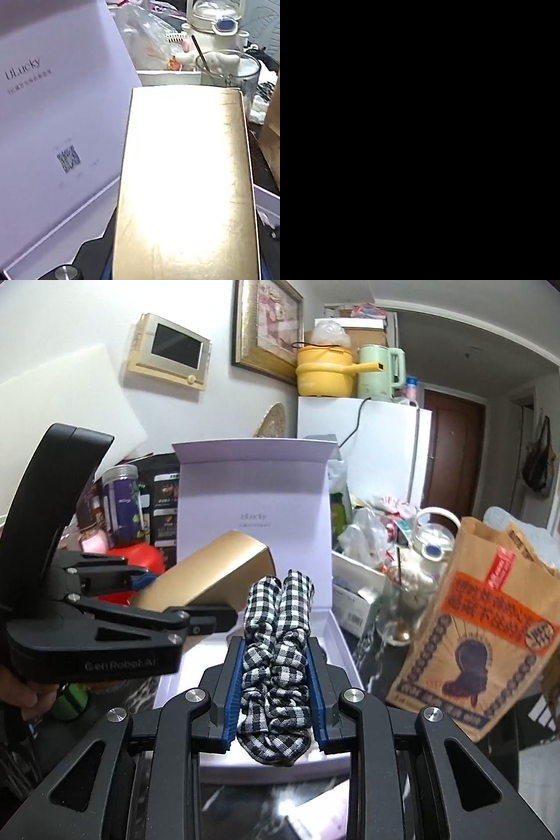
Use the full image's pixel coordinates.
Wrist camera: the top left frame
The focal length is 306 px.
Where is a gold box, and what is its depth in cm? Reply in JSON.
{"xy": [187, 223], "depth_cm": 9.0}
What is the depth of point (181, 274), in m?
0.082
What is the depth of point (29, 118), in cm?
23.4
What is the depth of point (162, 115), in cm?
11.2
